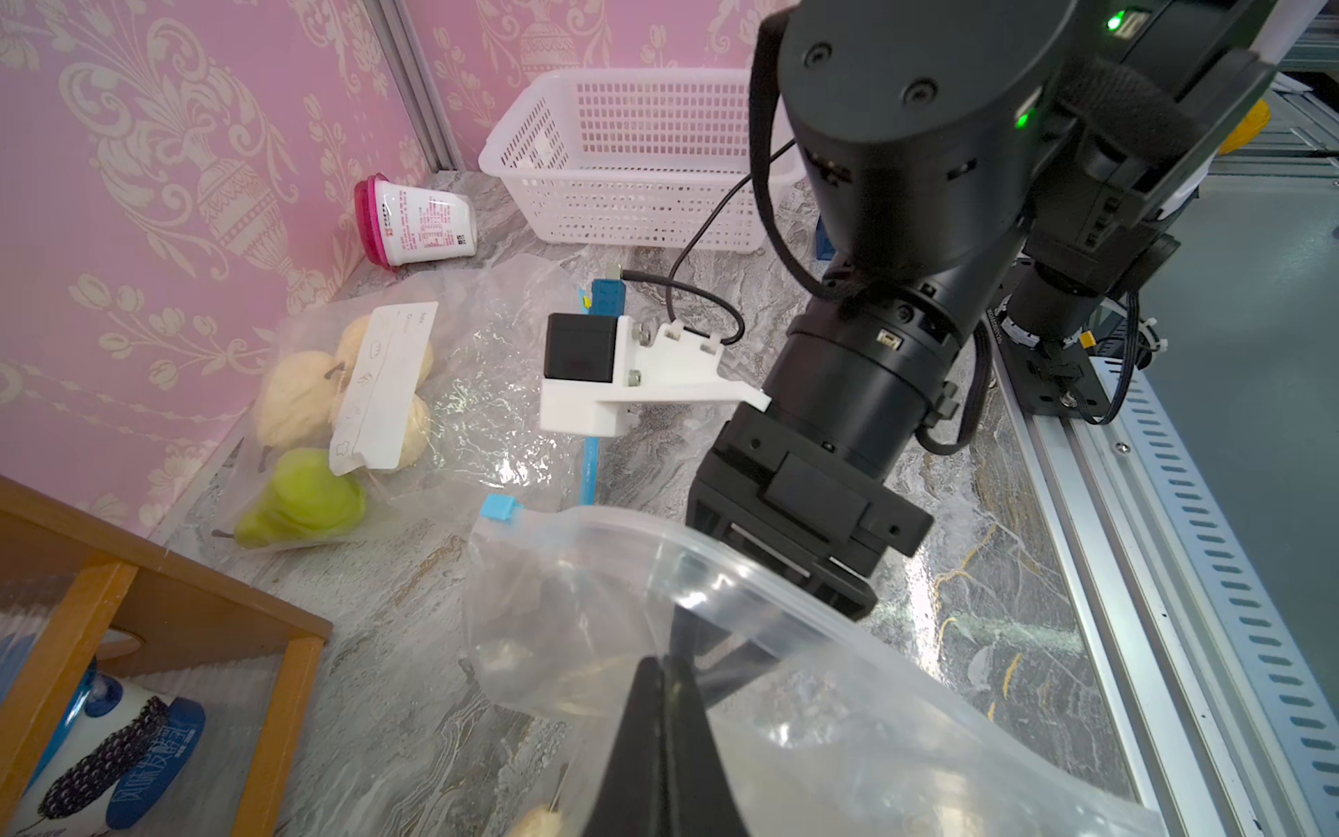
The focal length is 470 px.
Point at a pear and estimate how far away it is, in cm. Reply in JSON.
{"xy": [309, 503], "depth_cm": 33.3}
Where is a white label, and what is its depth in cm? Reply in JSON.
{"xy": [379, 396], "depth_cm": 33.0}
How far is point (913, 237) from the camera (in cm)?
12.6
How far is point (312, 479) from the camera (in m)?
0.336
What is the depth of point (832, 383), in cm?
16.3
